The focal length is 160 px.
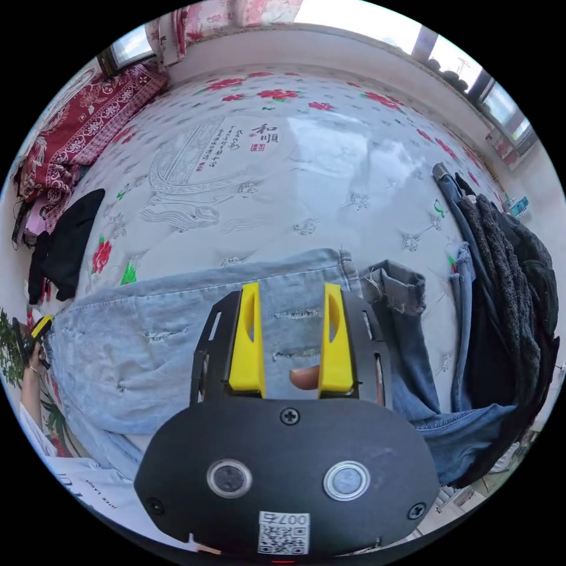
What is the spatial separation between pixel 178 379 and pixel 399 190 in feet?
1.57

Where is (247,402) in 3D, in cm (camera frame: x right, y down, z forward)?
(-1.3, 3.8, 4.8)

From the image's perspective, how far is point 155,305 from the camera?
0.634 feet

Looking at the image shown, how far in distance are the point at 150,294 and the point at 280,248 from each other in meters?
0.20

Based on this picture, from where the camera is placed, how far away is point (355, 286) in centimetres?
19.3

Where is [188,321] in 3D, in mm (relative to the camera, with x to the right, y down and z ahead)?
(-125, 40, 191)

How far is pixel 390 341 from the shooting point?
17.7 cm

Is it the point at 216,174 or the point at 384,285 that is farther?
the point at 216,174

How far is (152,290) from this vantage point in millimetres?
197

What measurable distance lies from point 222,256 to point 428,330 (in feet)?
1.06

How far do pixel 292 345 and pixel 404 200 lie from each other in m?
0.32

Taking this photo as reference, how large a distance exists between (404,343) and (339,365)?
0.16 metres

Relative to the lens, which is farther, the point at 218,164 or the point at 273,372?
the point at 218,164

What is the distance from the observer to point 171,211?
218 millimetres

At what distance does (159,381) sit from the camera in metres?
0.18

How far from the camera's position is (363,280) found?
19.4cm

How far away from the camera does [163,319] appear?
0.625 ft

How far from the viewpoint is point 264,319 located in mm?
196

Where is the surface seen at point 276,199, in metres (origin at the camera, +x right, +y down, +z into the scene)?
(-0.013, -0.133, 0.222)

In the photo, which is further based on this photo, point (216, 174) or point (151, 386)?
point (216, 174)

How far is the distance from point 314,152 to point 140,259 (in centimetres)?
35.6
